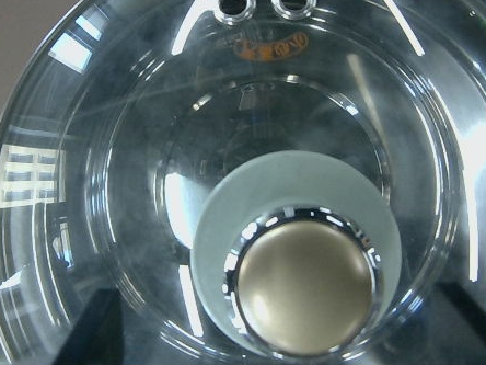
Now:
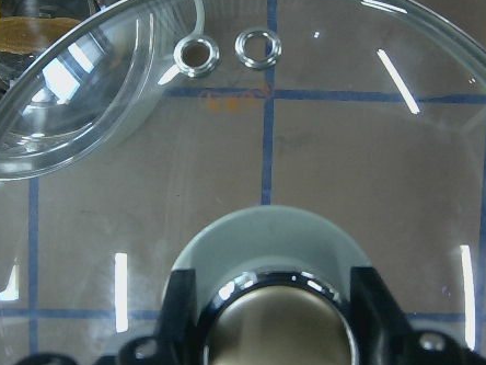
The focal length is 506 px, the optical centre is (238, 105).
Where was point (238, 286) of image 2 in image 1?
moved
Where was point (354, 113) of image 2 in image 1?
out of view
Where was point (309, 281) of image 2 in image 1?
moved
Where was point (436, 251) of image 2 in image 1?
out of view
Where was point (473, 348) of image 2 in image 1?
out of view
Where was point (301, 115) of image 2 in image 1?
out of view
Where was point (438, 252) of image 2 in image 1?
out of view
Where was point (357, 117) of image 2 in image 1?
out of view
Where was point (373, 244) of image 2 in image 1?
out of view
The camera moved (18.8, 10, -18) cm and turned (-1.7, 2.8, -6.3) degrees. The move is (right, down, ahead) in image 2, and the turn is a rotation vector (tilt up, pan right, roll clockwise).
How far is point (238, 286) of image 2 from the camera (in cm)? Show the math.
Same point in image 1: it moved, so can't triangulate
Depth by eye ~ 13.6 cm
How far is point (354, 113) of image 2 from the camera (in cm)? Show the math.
Same point in image 1: out of view, so can't triangulate
Depth by eye ~ 45.7 cm
